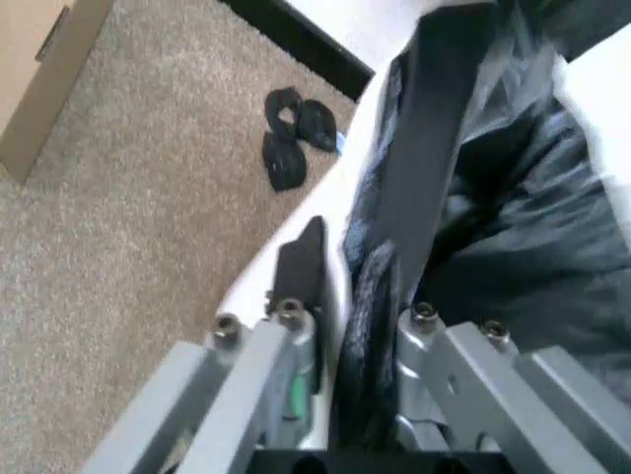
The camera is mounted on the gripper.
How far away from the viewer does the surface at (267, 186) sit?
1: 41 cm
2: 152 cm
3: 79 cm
1
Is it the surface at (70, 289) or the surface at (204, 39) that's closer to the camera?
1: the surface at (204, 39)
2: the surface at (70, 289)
2
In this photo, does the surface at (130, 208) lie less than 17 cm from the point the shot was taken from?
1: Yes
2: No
2
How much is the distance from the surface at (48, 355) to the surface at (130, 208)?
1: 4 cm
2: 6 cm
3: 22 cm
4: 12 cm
4
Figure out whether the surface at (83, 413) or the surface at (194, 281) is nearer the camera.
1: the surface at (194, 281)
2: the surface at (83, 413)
2
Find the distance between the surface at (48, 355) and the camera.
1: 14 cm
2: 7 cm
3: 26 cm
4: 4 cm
3
